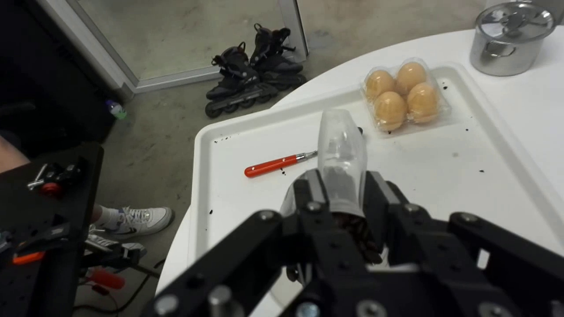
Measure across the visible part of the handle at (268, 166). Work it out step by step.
Real size ≈ 8.4 cm
Edge pixels: (244, 173), (296, 159)
Apparent size = √((296 − 244)² + (173 − 159)²) = 54 px
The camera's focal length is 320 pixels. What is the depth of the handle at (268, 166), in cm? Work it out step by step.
Depth = focal length × real size ÷ apparent size = 320 × 8.4 ÷ 54 = 49.8 cm
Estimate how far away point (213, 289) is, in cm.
8.8
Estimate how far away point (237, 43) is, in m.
2.02
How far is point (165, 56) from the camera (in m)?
2.17
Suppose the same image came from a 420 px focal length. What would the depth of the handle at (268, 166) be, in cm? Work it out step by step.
Depth = focal length × real size ÷ apparent size = 420 × 8.4 ÷ 54 = 65.3 cm
